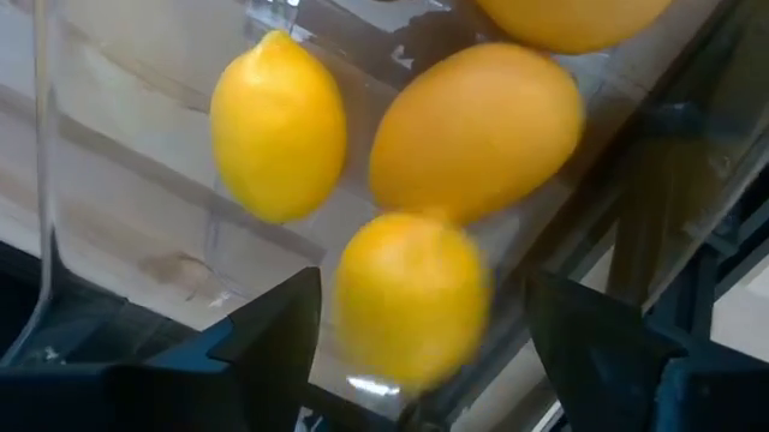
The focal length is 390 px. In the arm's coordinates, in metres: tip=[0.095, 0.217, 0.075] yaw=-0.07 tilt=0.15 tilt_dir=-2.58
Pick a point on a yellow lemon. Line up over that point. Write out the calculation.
Yellow lemon: pixel (409, 294)
Where the gripper would land: (431, 249)
Offset right in the picture ≈ -0.006 m
Offset up in the picture ≈ -0.011 m
Picture right, in the arm's axes = (cos(yaw), sin(yaw)) = (cos(-0.07), sin(-0.07)) = (0.998, -0.070)
Picture up, in the arm's axes = (-sin(yaw), cos(yaw)) = (0.070, 0.998)
Move = offset right · picture right + offset up · picture up = -0.006 · (0.998, -0.070) + (-0.011) · (0.070, 0.998) = (-0.007, -0.011) m
Target = tip + move = (0.095, 0.217) + (-0.007, -0.011) = (0.088, 0.206) m
Distance to move = √((-0.007)² + (-0.011)²) = 0.013 m
Lined up before moving (within 0.02 m)? 0.013 < 0.02, so yes
